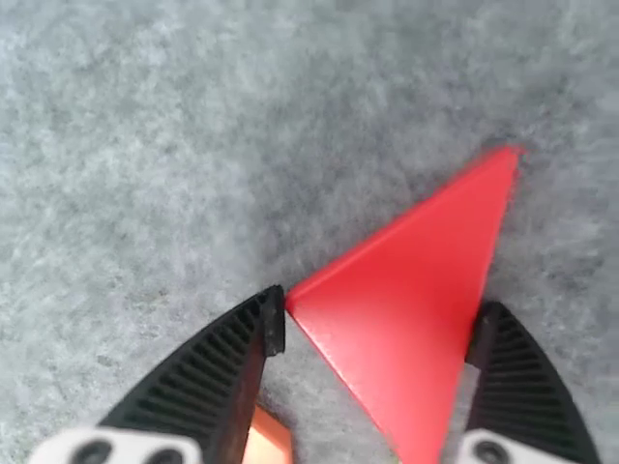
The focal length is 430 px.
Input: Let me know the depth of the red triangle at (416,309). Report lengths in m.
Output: 0.111 m
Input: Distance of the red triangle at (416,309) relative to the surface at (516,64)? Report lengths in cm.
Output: 6.3 cm
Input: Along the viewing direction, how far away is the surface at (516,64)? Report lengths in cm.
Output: 10.2 cm
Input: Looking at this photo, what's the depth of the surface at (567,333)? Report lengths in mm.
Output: 114 mm
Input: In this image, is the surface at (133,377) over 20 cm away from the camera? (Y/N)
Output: N
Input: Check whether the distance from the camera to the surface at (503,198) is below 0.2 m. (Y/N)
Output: Y
